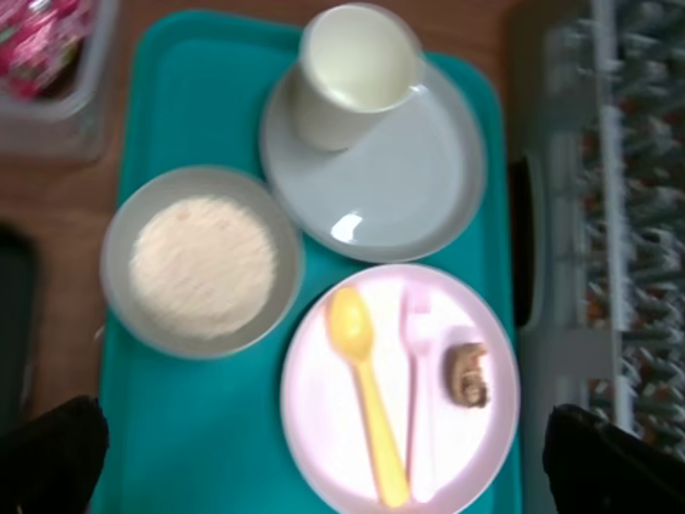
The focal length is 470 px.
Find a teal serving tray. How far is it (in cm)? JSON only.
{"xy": [200, 461], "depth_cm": 31.0}
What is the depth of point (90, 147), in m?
0.318
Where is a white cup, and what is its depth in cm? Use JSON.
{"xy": [361, 63], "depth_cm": 30.6}
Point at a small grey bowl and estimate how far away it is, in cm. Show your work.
Pixel: (216, 180)
Opposite edges: (123, 322), (277, 204)
Size in pixels = √((277 − 123)² + (322 − 204)²) = 194 px
True size ≈ 12.1 cm
Depth = focal length × true size ÷ size in pixels = 470 × 12.1 ÷ 194 = 29.3 cm
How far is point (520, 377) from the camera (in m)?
0.372
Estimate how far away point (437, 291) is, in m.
0.366
